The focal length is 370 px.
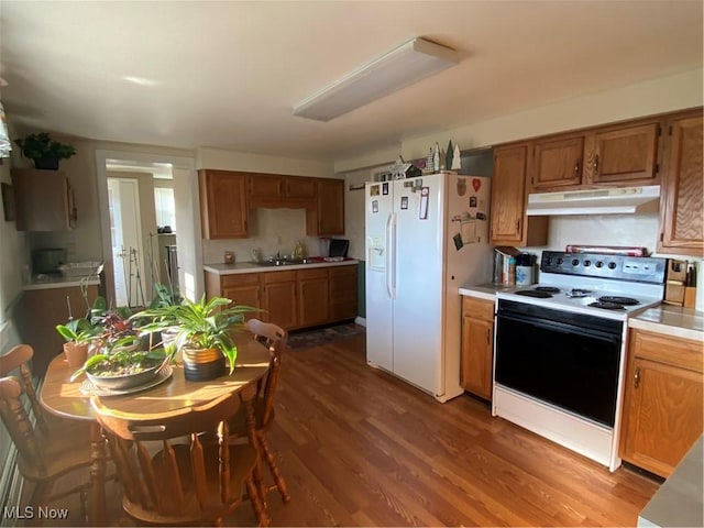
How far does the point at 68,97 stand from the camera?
2.40 meters

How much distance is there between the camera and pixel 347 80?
207 cm

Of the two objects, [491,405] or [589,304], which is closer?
[589,304]

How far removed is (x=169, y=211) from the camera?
21.4 feet

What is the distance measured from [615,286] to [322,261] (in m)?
3.23

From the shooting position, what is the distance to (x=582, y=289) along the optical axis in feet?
8.79

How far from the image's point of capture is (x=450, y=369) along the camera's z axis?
294cm

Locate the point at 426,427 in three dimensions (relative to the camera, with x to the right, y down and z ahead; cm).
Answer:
(51, 113, 256)

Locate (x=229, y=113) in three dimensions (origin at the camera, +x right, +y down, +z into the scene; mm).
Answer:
(-922, -1128, 2781)

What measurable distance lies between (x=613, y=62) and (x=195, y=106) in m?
2.52

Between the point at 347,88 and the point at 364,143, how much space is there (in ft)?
5.61

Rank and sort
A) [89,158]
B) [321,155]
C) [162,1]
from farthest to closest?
[321,155] > [89,158] > [162,1]

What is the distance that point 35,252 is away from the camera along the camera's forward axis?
341 cm

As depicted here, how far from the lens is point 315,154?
4480mm

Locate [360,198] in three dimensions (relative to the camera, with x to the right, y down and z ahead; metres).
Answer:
(0.11, -0.88, 4.95)

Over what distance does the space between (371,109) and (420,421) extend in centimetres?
226

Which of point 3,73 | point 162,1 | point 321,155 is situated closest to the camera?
point 162,1

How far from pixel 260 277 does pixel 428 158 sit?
2.37 meters

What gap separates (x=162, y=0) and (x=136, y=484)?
5.73 feet

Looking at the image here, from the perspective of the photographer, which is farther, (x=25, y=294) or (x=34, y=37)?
(x=25, y=294)

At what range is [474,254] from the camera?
117 inches

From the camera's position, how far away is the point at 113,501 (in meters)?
1.88

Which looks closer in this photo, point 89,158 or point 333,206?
point 89,158
